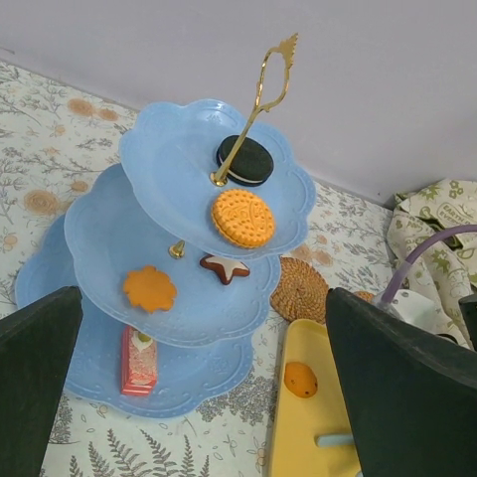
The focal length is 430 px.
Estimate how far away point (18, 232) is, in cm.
46.8
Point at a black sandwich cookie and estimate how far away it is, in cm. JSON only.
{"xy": [250, 169], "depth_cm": 33.2}
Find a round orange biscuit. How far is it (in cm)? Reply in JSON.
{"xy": [241, 216], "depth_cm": 30.0}
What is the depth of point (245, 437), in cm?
42.7
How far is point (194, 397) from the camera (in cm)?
41.8
